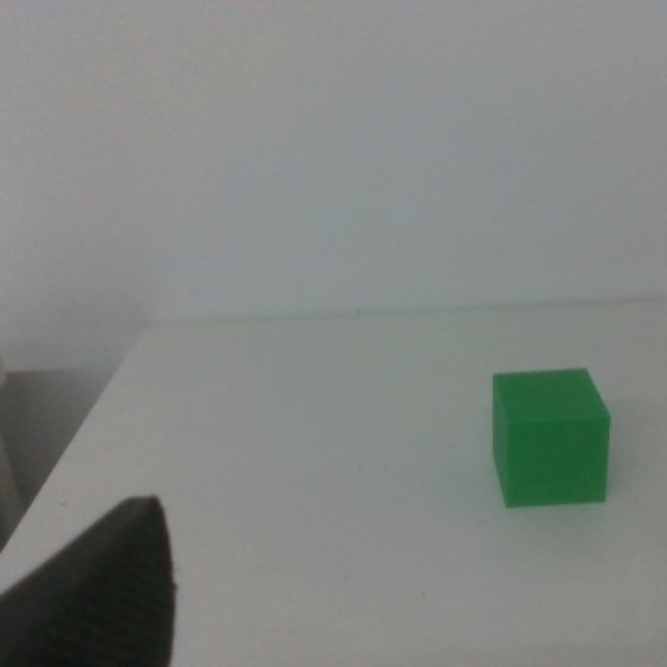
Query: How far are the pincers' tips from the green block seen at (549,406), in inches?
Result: About 12in from the green block seen at (549,406).
